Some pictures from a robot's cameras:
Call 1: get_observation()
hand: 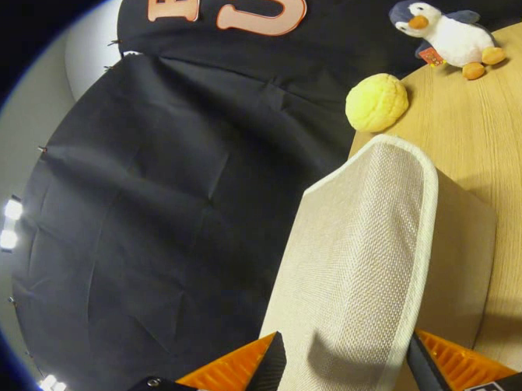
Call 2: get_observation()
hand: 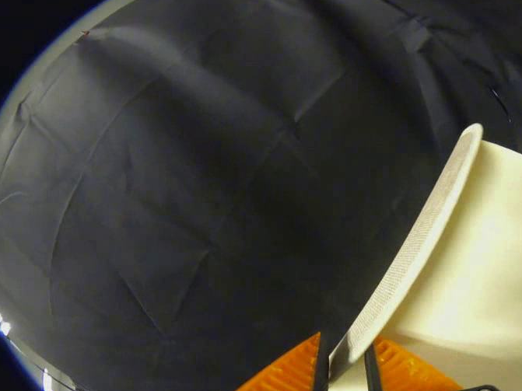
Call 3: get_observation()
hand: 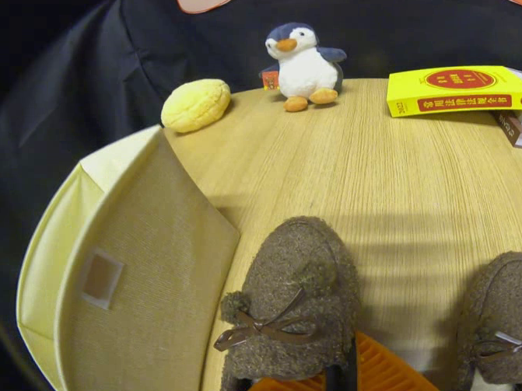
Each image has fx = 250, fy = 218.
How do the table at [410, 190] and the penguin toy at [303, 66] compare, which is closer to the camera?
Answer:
The table.
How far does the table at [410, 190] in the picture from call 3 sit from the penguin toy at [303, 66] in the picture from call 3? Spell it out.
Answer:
Three hundred fifty-one millimetres.
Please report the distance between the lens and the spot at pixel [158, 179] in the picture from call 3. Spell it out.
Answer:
Two hundred two millimetres.
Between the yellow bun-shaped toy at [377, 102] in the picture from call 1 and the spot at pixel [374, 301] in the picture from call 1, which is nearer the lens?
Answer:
The spot at pixel [374, 301] in the picture from call 1.
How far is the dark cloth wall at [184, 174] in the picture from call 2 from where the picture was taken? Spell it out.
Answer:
Five hundred fifty-four millimetres.
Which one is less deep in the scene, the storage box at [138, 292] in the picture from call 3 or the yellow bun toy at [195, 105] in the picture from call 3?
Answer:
The storage box.
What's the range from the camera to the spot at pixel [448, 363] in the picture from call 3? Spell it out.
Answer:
One hundred twenty-five millimetres.
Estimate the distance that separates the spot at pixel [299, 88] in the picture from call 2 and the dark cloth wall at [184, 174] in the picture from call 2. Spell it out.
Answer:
Three hundred fifty-six millimetres.
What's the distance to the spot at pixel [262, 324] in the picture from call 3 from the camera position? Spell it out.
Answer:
One hundred eight millimetres.
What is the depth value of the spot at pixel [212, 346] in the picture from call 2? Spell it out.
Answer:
Five hundred forty-five millimetres.
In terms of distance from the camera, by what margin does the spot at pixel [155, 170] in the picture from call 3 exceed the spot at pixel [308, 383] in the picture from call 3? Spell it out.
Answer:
One hundred twenty-four millimetres.
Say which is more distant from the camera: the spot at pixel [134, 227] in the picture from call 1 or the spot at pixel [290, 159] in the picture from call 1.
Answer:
The spot at pixel [290, 159] in the picture from call 1.
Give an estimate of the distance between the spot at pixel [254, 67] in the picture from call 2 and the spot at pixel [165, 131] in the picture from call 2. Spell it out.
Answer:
Two hundred seventy-three millimetres.
